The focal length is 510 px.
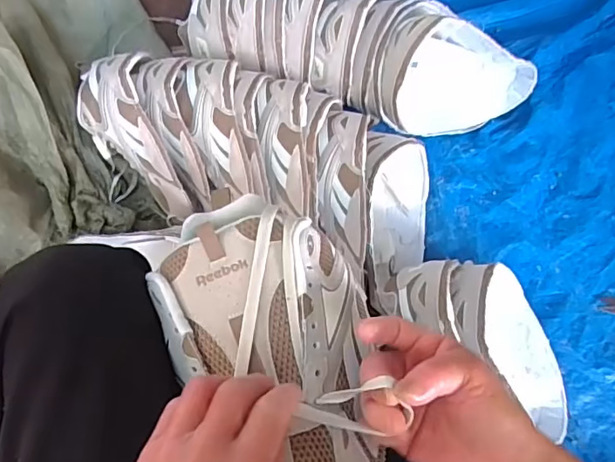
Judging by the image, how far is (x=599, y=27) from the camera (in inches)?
35.73

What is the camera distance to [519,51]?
0.866 metres

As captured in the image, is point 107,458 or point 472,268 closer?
point 107,458

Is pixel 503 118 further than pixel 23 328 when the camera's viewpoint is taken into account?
Yes

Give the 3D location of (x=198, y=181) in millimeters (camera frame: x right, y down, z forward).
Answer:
(-138, -63, 646)

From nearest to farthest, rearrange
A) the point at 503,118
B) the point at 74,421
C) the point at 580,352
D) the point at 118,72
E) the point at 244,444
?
the point at 244,444
the point at 74,421
the point at 118,72
the point at 580,352
the point at 503,118

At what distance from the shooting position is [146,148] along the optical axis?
0.631 meters

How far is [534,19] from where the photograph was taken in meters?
0.892

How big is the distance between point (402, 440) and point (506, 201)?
565 mm

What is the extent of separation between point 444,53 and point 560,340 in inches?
17.09

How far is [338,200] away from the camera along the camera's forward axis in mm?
634

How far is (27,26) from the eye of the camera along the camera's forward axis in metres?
0.705

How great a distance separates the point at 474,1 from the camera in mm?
917

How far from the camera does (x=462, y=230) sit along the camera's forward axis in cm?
77.3

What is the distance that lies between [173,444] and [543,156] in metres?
0.763

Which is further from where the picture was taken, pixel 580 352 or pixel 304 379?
pixel 580 352

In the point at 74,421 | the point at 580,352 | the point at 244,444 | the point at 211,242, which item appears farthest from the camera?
the point at 580,352

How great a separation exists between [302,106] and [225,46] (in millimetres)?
165

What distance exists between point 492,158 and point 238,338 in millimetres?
626

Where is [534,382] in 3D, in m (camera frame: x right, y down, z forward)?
(0.301, 0.202, 0.693)

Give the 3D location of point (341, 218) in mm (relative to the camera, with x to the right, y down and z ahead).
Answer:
(41, -15, 636)

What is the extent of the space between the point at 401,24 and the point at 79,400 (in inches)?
24.00

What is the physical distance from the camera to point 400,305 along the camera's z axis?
0.624 m
